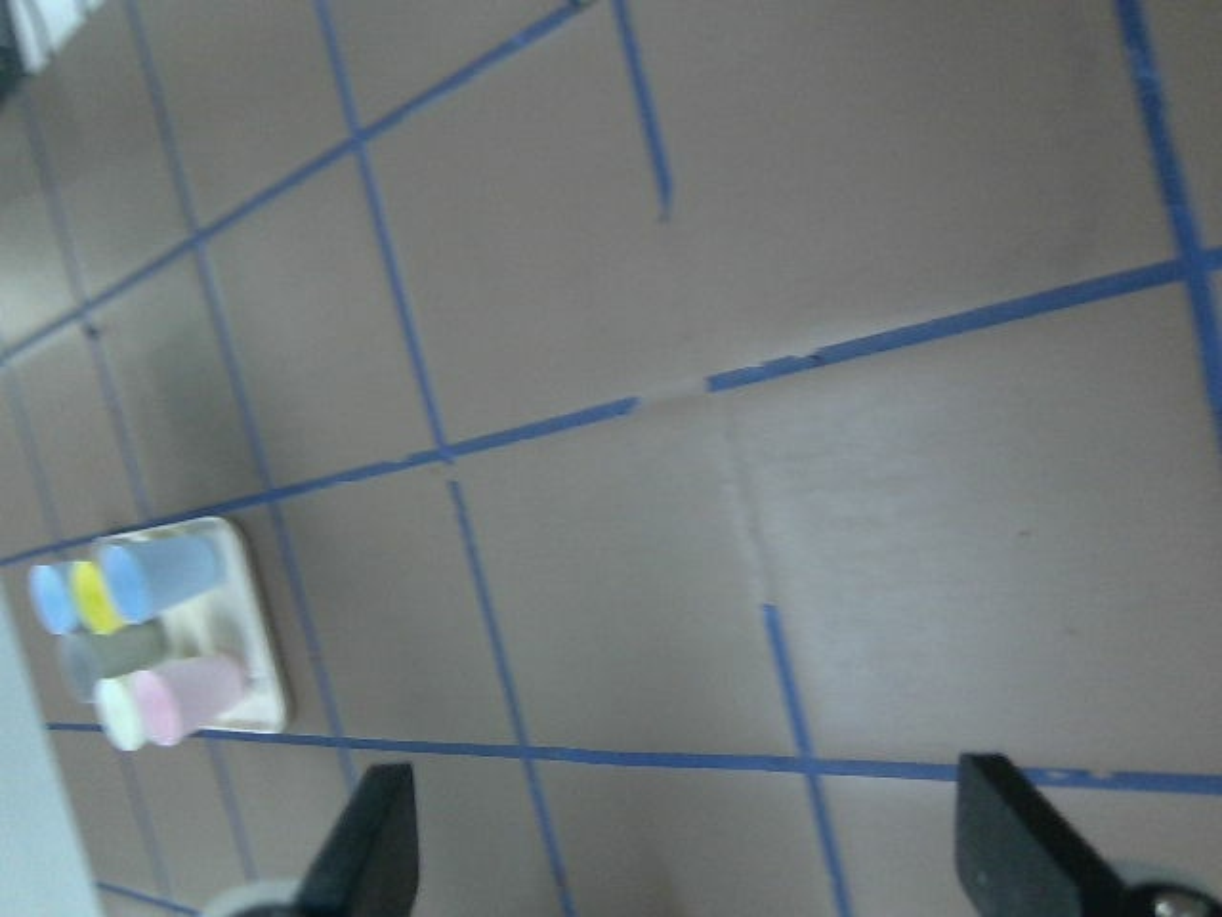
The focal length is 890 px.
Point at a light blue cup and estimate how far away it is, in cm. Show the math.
Position in the image: (155, 574)
Opposite edges: (151, 540), (174, 605)
Apparent size = sqrt((174 - 151)^2 + (605 - 540)^2) = 69 px
Actual size: about 5.9 cm
Distance from the camera = focal length * actual size / apparent size = 890 * 5.9 / 69 = 76.1 cm
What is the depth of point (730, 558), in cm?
54.9
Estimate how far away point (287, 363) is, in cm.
75.5
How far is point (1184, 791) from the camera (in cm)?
42.2
